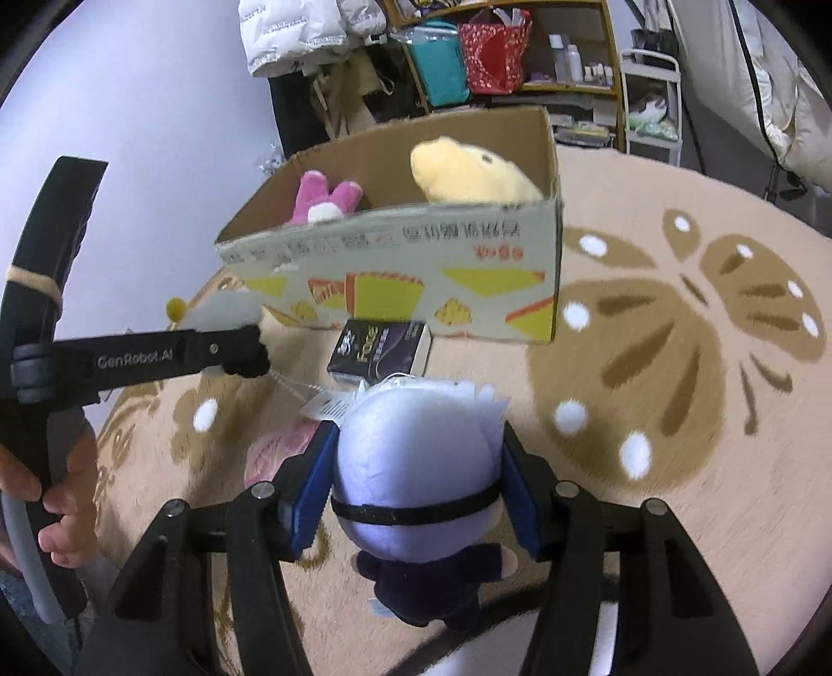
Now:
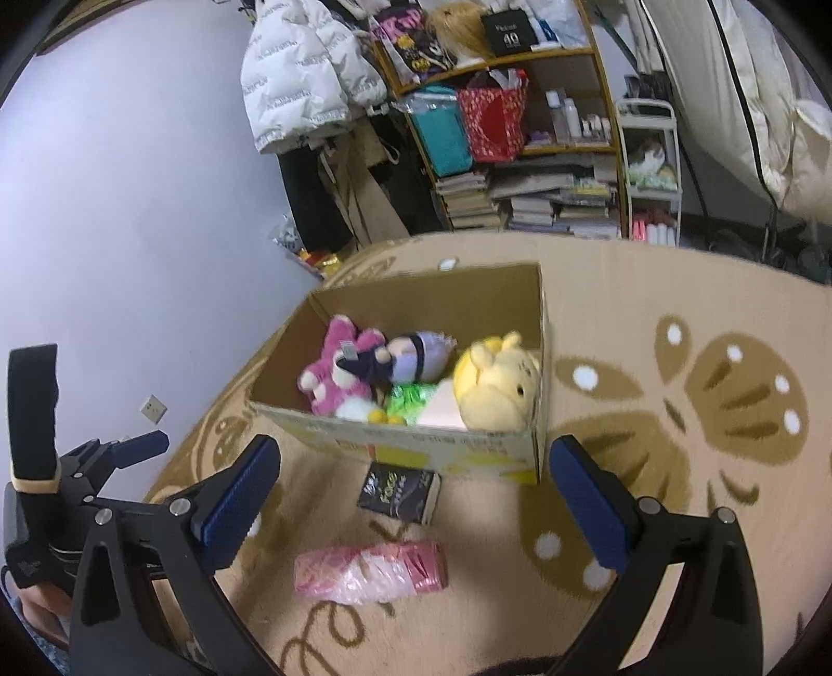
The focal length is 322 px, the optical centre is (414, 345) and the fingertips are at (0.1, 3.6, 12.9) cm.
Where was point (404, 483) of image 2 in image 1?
[387, 336]
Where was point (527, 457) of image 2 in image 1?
[547, 267]
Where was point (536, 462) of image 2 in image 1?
[554, 283]
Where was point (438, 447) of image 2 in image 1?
[435, 257]
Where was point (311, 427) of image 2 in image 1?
[280, 264]
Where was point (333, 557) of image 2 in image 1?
[292, 436]
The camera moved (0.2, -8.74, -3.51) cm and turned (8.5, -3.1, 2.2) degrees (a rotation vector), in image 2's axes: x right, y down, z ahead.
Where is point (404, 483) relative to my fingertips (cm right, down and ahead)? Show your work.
In image 1: (387, 336)
Lens distortion: too large to triangulate
Depth ≈ 24.8 cm
Right of the camera ≈ -0.8 cm
Down from the camera ≈ 11.4 cm
From the fingertips = (right, down, depth) - fingertips = (-0.8, 11.4, 24.8) - (0.1, 3.6, 12.9) = (-0.9, 7.8, 11.9) cm
Between the fingers? no
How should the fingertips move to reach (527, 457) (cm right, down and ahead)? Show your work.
In image 1: (547, 267)
Lens distortion: too large to triangulate
Depth ≈ 17.6 cm
Right of the camera ≈ 6.8 cm
Down from the camera ≈ 6.7 cm
From the fingertips = (right, down, depth) - fingertips = (6.8, 6.7, 17.6) - (0.1, 3.6, 12.9) = (6.7, 3.1, 4.7) cm
Between the fingers? no
